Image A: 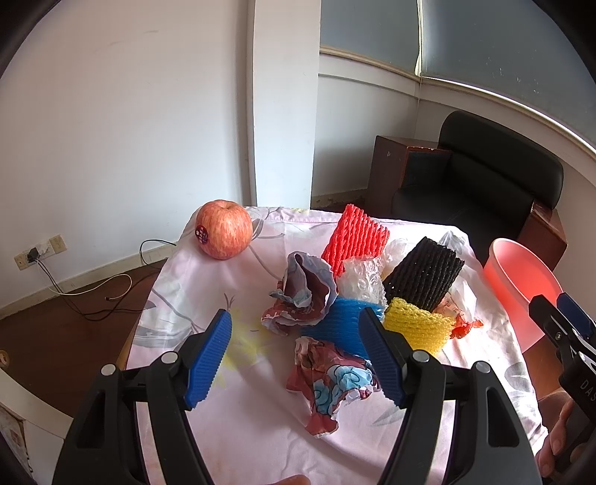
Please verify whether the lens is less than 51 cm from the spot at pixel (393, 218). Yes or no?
no

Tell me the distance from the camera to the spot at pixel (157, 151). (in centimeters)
74.1 cm

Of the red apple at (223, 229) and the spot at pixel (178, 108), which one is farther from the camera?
the spot at pixel (178, 108)

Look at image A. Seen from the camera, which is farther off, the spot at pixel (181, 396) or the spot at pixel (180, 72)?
the spot at pixel (180, 72)

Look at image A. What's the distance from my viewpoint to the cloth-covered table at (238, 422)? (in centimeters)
15.2 cm

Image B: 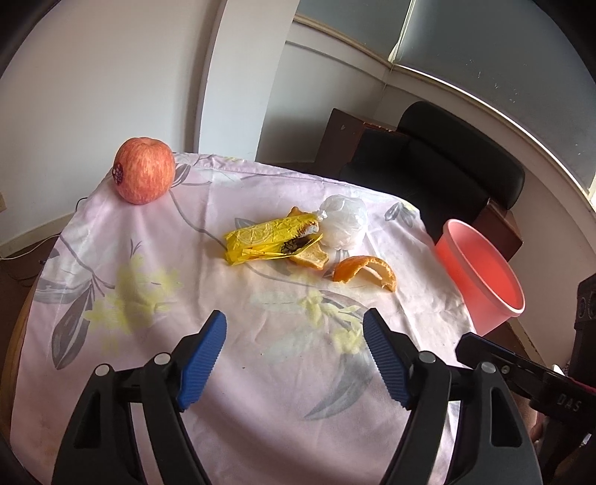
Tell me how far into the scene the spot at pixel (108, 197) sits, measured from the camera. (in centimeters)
20.5 cm

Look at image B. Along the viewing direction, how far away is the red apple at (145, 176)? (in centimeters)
19.7 cm

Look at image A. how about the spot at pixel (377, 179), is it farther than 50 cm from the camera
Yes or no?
yes

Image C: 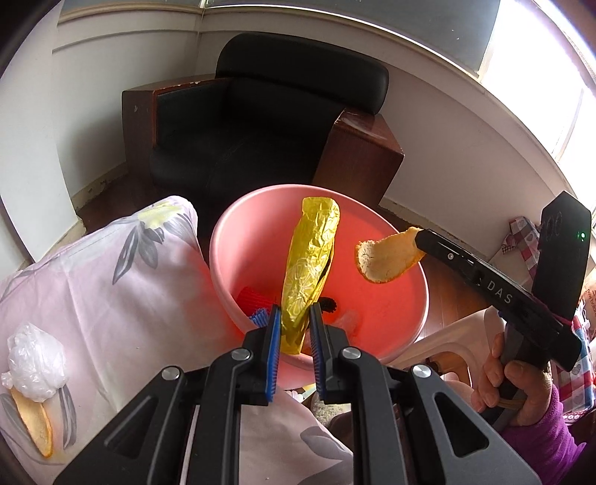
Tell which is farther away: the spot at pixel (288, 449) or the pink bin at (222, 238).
the pink bin at (222, 238)

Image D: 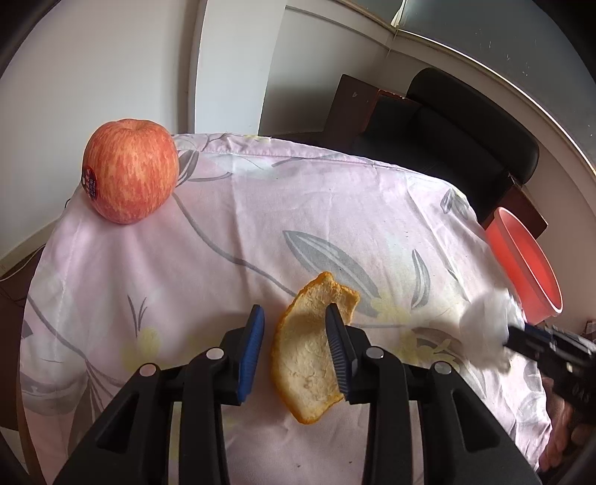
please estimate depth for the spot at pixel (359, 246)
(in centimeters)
18.5 cm

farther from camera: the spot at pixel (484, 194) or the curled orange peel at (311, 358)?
the spot at pixel (484, 194)

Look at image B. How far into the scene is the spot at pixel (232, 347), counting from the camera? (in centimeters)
15.3 cm

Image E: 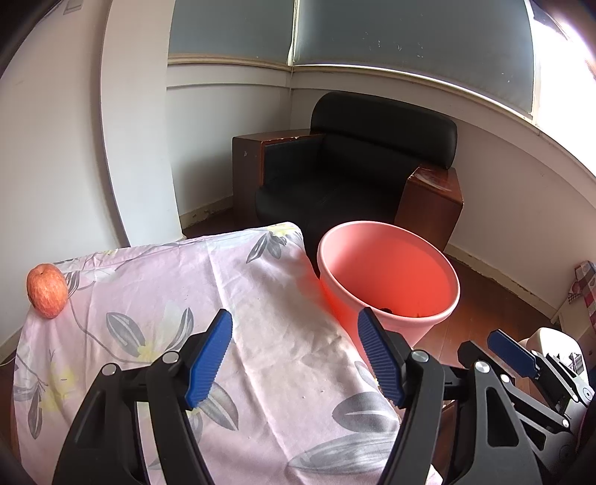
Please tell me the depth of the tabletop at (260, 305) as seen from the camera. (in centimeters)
28.1 cm

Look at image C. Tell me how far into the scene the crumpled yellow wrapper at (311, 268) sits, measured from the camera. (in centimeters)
12.7 cm

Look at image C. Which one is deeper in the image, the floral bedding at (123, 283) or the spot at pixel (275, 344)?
the floral bedding at (123, 283)

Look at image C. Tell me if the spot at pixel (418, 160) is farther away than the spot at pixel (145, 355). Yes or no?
yes

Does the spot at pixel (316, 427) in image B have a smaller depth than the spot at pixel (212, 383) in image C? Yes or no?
no

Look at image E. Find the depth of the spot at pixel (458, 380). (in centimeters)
6.2 cm

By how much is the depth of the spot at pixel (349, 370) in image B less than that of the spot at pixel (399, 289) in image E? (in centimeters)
25.3 cm

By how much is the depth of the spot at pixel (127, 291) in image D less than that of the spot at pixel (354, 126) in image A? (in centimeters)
109.7 cm

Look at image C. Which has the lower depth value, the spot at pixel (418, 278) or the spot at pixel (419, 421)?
the spot at pixel (419, 421)

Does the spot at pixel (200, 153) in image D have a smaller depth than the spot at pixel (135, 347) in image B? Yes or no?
no

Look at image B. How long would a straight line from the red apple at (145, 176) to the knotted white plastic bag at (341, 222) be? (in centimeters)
21.6 cm

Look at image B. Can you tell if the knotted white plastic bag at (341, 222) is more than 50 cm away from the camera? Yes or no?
no

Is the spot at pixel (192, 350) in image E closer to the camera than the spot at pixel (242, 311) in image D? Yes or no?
yes

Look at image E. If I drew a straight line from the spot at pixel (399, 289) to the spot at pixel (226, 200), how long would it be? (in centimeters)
128.2 cm

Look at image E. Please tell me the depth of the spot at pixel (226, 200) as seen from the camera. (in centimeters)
143.2 cm

